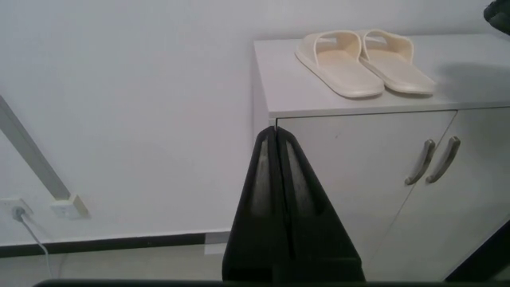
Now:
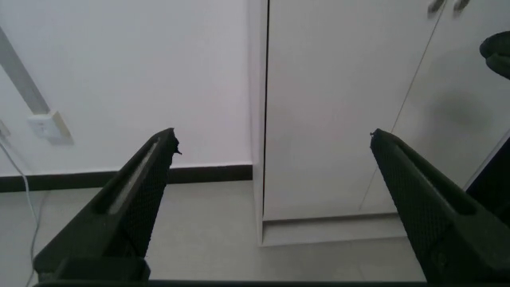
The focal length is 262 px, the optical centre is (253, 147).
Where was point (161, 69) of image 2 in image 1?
[172, 164]
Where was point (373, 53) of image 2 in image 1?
[360, 207]
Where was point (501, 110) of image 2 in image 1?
[469, 228]
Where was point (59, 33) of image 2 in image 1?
[81, 142]
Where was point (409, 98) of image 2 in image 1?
[390, 227]
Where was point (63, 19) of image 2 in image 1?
[85, 132]
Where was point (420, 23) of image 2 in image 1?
[399, 189]
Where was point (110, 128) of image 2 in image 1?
[124, 206]
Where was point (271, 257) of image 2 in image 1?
out of view
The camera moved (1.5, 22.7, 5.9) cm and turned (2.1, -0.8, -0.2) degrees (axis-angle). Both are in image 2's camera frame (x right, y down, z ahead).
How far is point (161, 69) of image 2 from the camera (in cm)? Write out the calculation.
Same point in image 1: (172, 164)
Lens distortion: small
Without the rotation = (172, 164) rotated by (-2.1, 0.8, 0.2) degrees = (176, 173)
Disparity in y = 173 - 69 = 104 px
Pixels from centre = 173 - 147 = 26 px
Depth = (focal length · move down - pixels from centre · move ahead) / disparity = (262 · 22.7 - 26 · 5.9) / 104 = (5947.4 - 153.4) / 104 = 5794 / 104 = 55.7 cm
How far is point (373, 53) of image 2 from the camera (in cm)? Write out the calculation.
Same point in image 1: (360, 207)
Lens distortion: small
Without the rotation = (360, 207) rotated by (-2.1, 0.8, 0.2) degrees = (365, 218)
Disparity in y = 218 - 53 = 165 px
Pixels from centre = 218 - 147 = 71 px
Depth = (focal length · move down - pixels from centre · move ahead) / disparity = (262 · 22.7 - 71 · 5.9) / 165 = (5947.4 - 418.9) / 165 = 5528.5 / 165 = 33.5 cm
